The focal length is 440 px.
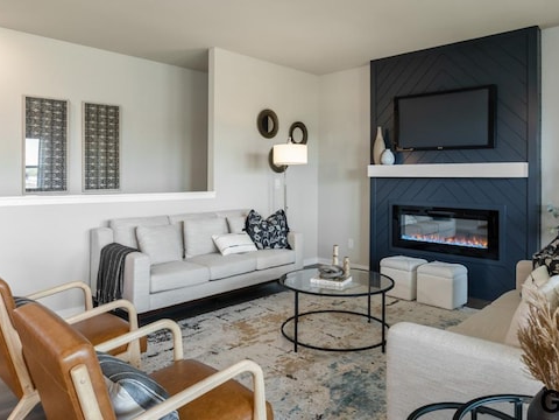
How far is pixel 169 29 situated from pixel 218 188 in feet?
5.76

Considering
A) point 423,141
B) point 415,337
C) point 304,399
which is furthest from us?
point 423,141

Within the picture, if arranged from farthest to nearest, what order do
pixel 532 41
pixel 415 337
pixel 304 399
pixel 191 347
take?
pixel 532 41
pixel 191 347
pixel 304 399
pixel 415 337

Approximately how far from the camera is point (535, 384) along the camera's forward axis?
4.66 ft

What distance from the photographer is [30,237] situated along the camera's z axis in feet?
13.1

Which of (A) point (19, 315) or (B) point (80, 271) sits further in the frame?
(B) point (80, 271)

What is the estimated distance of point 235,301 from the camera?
4529 millimetres

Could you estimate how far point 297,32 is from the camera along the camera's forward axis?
4.47m

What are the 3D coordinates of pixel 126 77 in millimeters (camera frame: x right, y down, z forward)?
(-1843, -1597, 5481)

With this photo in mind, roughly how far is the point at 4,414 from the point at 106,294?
5.14 ft

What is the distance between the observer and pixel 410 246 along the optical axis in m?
5.20

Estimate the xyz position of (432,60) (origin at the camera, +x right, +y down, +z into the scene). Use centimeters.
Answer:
(173, -169, 493)

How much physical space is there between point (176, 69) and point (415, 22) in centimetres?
322

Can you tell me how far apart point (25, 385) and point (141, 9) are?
3.18 metres

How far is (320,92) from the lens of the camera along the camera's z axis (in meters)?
6.36

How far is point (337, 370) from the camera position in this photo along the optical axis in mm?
2872

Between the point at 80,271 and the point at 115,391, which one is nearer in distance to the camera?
the point at 115,391

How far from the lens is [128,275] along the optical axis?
12.2ft

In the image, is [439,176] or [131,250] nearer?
[131,250]

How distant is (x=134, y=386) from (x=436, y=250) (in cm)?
423

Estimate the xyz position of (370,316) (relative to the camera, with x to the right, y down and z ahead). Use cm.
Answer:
(79, 92, 381)

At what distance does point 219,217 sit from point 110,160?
151 centimetres

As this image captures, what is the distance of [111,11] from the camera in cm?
401
